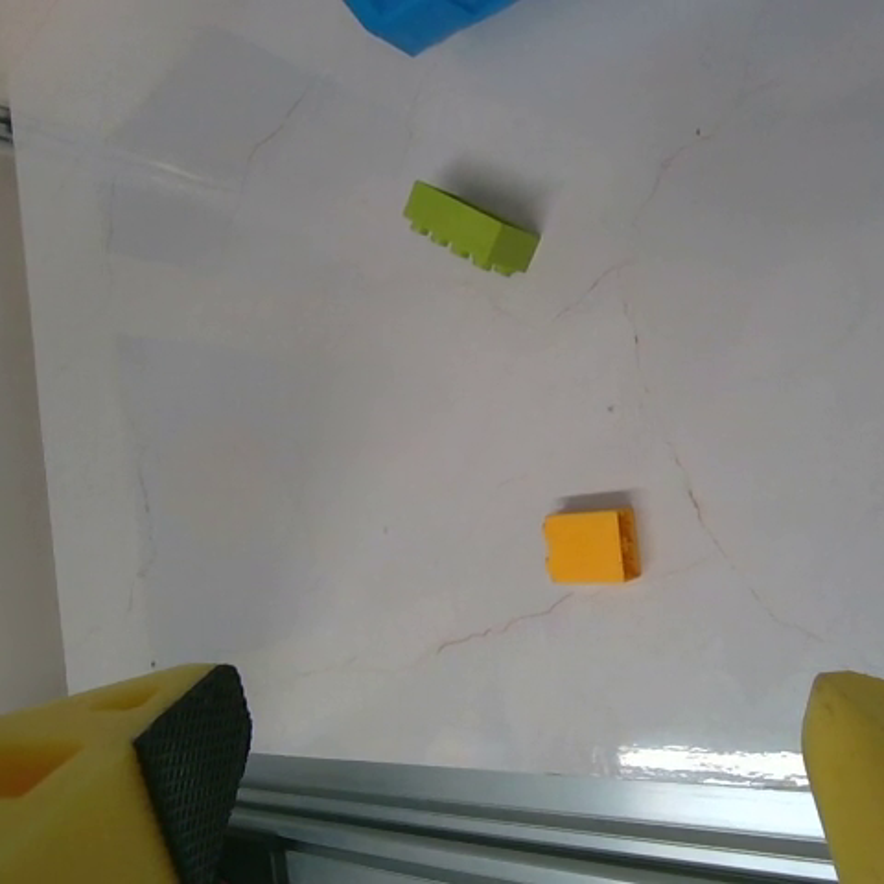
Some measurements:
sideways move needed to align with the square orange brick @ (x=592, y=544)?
32 mm to the right.

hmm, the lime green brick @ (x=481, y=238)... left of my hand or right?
Left.

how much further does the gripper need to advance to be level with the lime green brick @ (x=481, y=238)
Roughly 273 mm.

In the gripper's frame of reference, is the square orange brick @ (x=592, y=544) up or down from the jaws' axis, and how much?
111 mm down.

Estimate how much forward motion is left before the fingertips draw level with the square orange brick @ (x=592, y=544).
Roughly 196 mm.

